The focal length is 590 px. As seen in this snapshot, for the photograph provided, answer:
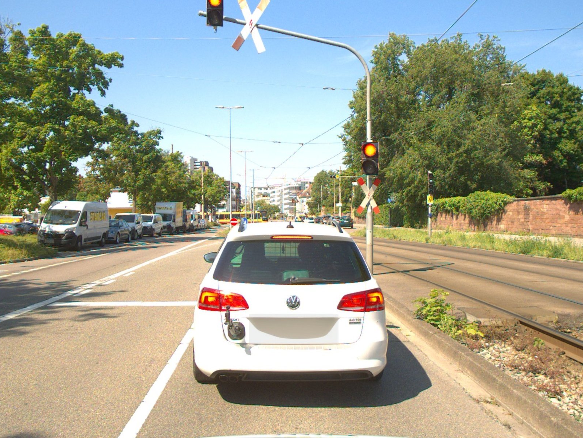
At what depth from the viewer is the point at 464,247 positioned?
949 inches

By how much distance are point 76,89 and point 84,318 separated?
2915cm

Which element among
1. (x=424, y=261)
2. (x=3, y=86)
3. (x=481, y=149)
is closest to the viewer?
(x=424, y=261)

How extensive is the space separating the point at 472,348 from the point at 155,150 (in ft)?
172

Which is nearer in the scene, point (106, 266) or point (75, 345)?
point (75, 345)

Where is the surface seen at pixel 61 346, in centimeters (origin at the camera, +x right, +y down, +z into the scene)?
(-270, 142, 686)

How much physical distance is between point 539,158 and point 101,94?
57.9 meters

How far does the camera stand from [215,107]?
48792 millimetres

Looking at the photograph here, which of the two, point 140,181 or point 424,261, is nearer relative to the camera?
point 424,261

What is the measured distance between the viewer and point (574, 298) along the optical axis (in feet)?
31.6

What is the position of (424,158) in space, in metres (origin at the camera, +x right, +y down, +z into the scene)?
(11.79, -5.08, 52.45)

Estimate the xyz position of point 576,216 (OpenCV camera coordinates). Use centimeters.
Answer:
(1360, -11, 2837)

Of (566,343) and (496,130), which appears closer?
(566,343)

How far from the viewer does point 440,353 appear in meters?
6.74

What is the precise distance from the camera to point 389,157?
190 ft

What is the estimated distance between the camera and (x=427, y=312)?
811cm

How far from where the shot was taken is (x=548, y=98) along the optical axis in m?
79.9

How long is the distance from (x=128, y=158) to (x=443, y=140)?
2653 centimetres

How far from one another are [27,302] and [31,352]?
4451 mm

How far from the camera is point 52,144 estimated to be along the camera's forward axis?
3238 centimetres

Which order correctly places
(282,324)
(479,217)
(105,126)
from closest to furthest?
(282,324) → (105,126) → (479,217)

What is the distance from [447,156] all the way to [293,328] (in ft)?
163

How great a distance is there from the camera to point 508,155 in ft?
196
